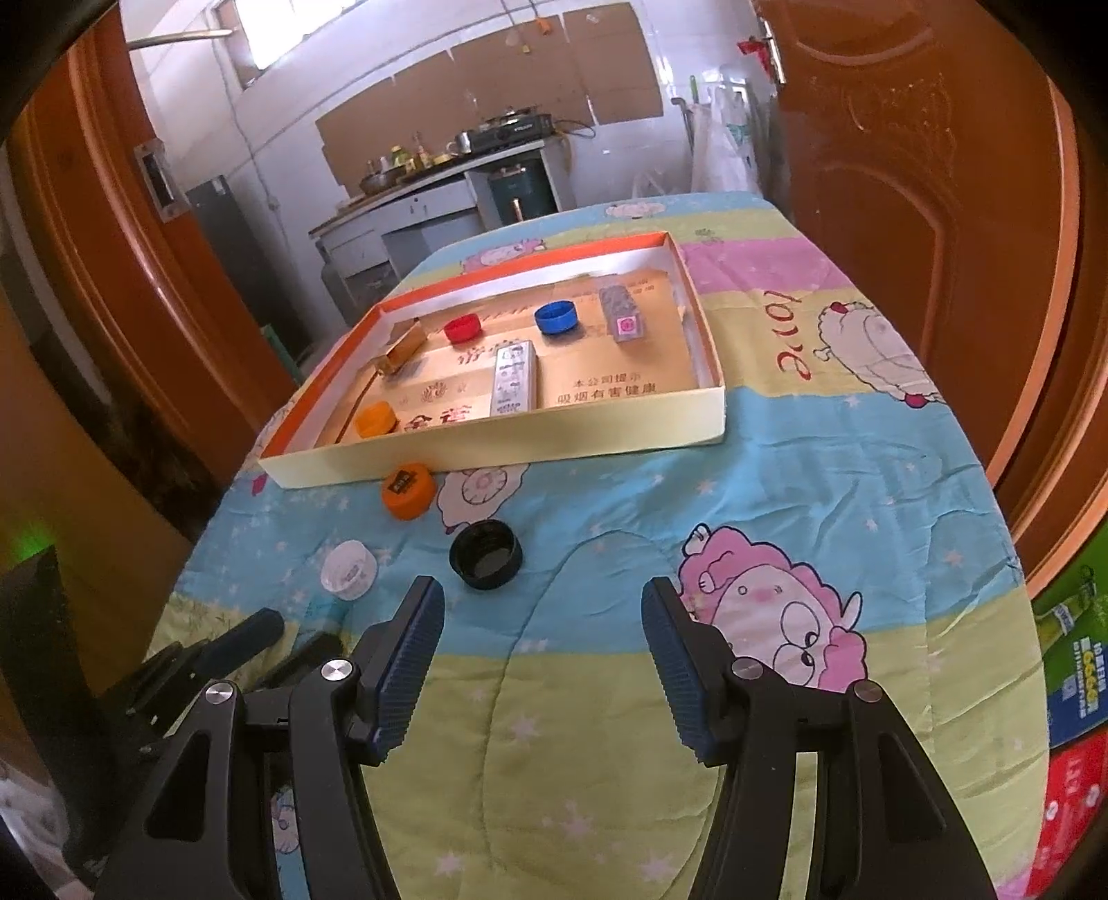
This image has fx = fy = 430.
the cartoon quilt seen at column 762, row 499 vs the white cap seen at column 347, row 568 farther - the white cap
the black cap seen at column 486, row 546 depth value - 7 inches
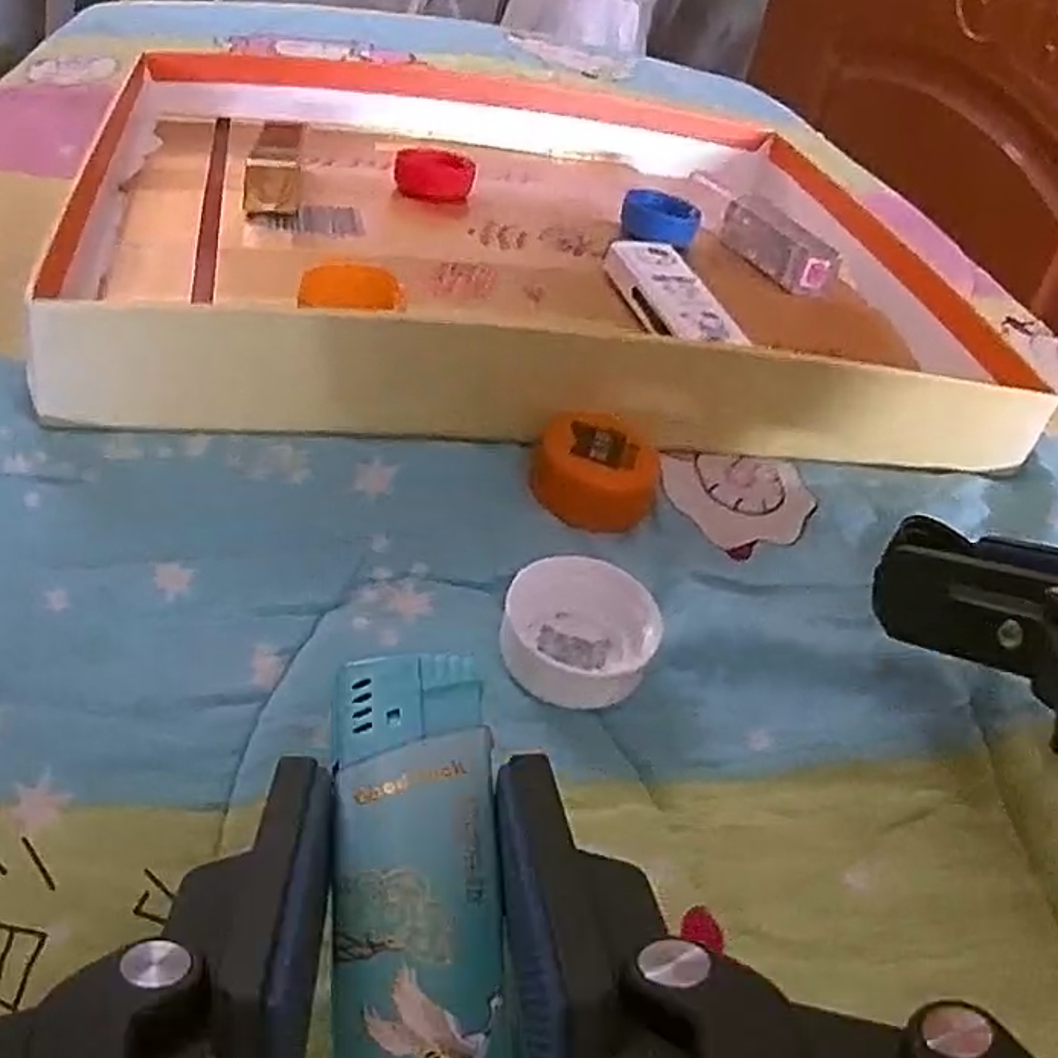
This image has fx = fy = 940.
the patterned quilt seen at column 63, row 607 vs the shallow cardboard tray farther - the shallow cardboard tray
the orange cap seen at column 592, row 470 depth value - 8 inches
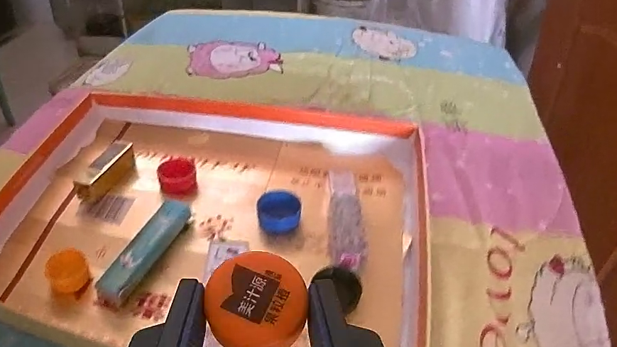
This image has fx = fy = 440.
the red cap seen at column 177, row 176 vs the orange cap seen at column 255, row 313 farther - the red cap
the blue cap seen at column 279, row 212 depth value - 12 inches
